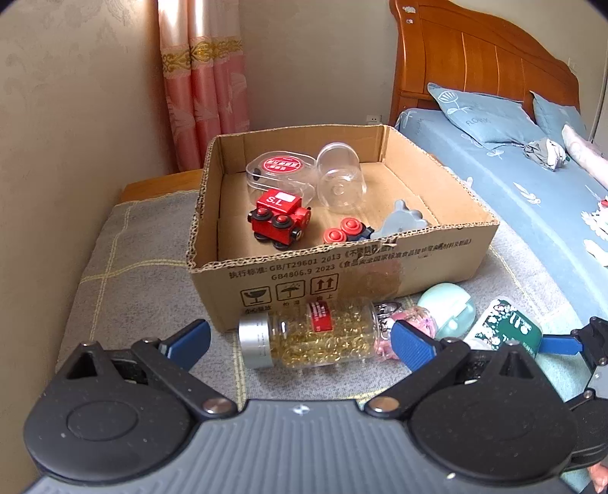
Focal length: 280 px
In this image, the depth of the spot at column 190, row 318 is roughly 22 centimeters.
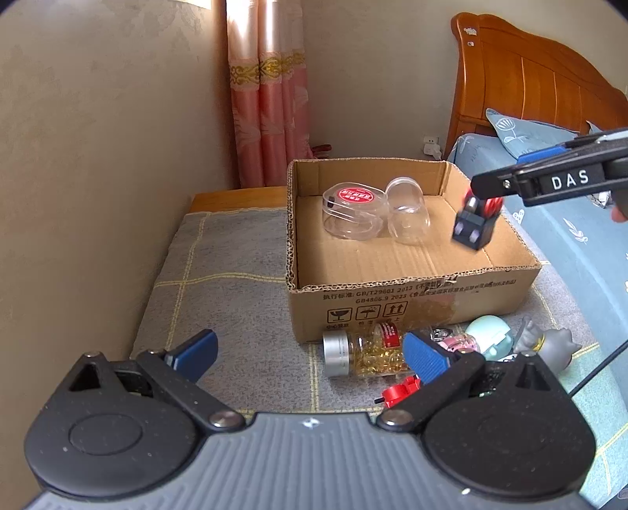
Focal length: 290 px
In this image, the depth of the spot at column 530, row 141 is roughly 91 centimeters.
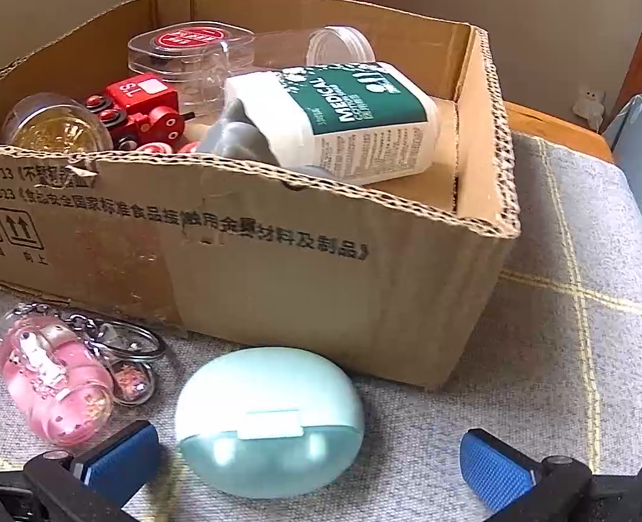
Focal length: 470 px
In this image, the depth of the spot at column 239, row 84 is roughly 20 centimeters.
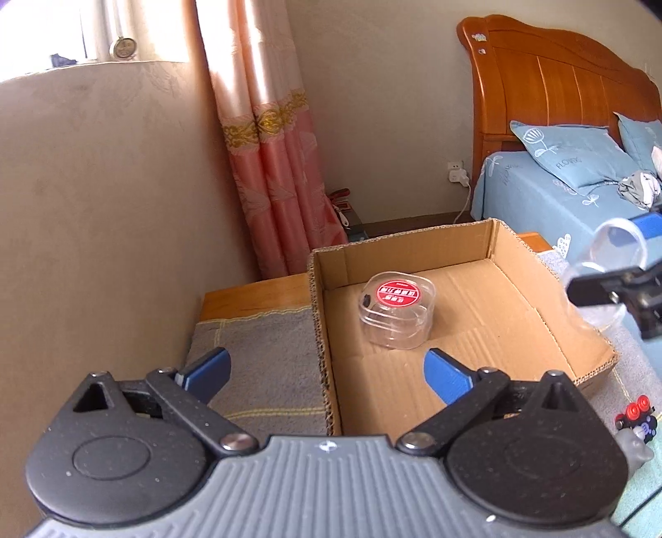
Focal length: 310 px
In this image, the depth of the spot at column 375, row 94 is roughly 109 centimeters.
